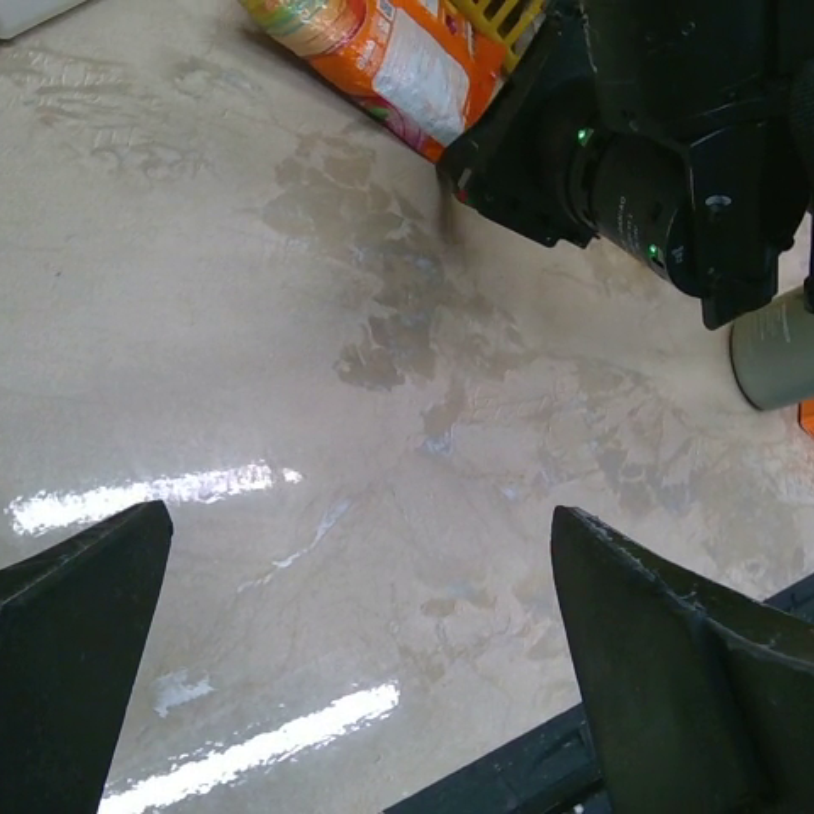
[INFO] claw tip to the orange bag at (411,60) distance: 307 millimetres
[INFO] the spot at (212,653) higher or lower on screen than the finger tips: lower
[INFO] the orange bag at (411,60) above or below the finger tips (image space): above
